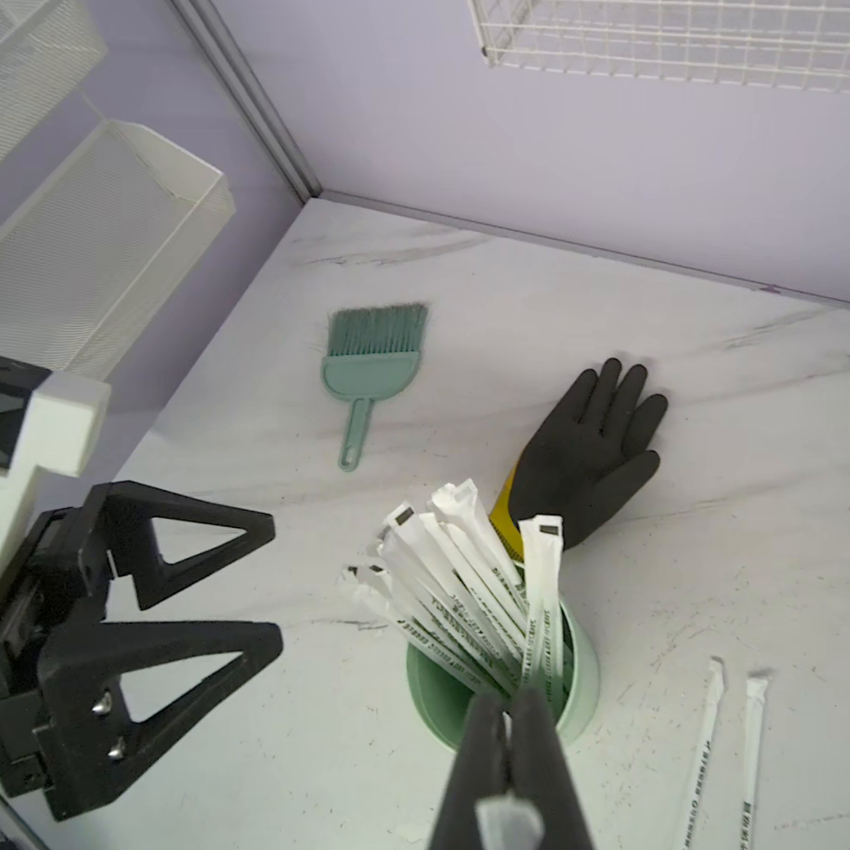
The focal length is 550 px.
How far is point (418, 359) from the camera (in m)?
0.614
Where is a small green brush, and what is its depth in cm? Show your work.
Pixel: (372, 353)
Endpoints: (354, 469), (380, 307)
Size in pixels = sqrt((380 - 354)**2 + (469 - 307)**2) = 164 px
Actual size ~ 18.6 cm
Distance from the camera = focal length * actual size / size in pixels = 550 * 18.6 / 164 = 62.4 cm
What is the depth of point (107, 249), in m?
0.565
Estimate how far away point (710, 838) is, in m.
0.380
